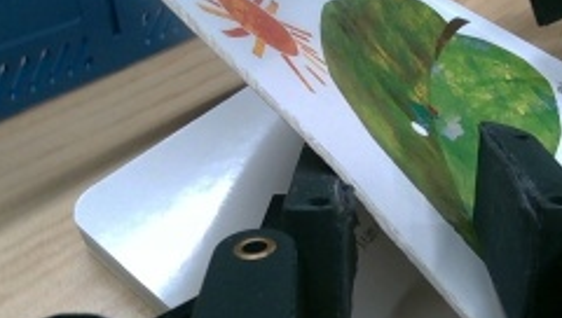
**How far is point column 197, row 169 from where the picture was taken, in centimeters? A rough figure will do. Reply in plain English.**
From the viewpoint of this photo, point column 197, row 169 is 16 cm away.

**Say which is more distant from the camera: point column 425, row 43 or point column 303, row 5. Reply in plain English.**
Comparing point column 425, row 43 with point column 303, row 5, the object at greater depth is point column 425, row 43.

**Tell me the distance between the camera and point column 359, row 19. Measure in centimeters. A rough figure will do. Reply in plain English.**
By my estimate, point column 359, row 19 is 17 cm from the camera.

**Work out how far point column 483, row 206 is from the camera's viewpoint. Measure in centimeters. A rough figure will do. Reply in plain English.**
From the viewpoint of this photo, point column 483, row 206 is 9 cm away.

